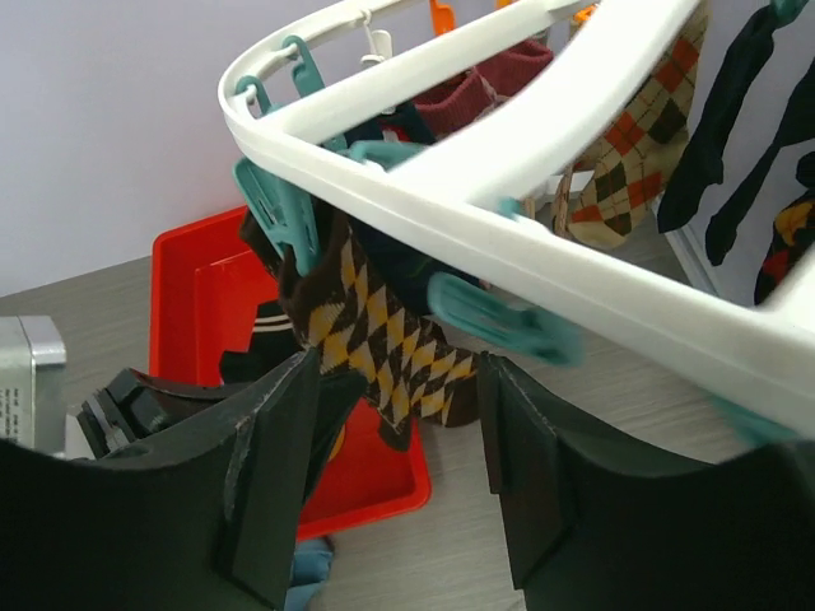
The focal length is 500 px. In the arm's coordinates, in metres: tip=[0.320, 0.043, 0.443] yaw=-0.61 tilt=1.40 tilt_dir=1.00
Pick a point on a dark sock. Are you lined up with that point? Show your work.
Dark sock: pixel (720, 247)
Going straight down, the gripper lands at: (496, 524)
Gap right in the image ~ 0.237 m
Gap up in the image ~ 0.224 m
Image right, in the arm's axes = (cos(yaw), sin(yaw)) = (cos(-0.61), sin(-0.61)) = (0.820, -0.573)
Image up, in the arm's axes = (-sin(yaw), cos(yaw)) = (0.573, 0.820)
Move = gap right * image right + gap up * image up = 0.237 * (0.820, -0.573) + 0.224 * (0.573, 0.820) = (0.323, 0.048) m
Target = tip + move = (0.320, 0.043) + (0.323, 0.048) = (0.643, 0.091) m
Length of the move = sqrt(0.323**2 + 0.048**2) = 0.327 m
Lined up (within 0.02 m)? 0.327 >= 0.02, so no
